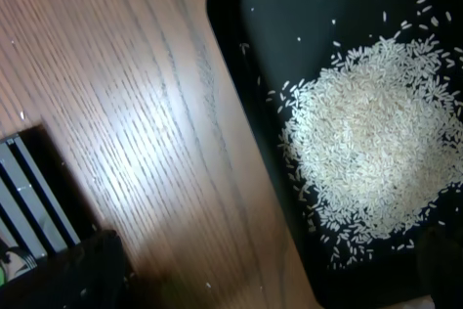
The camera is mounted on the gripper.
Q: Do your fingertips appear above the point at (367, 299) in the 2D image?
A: yes
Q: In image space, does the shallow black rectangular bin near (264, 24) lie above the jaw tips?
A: yes
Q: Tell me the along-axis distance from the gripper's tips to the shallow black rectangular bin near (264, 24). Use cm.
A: 17.4 cm
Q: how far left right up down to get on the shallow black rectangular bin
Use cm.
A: left: 0.2 cm, up: 4.1 cm
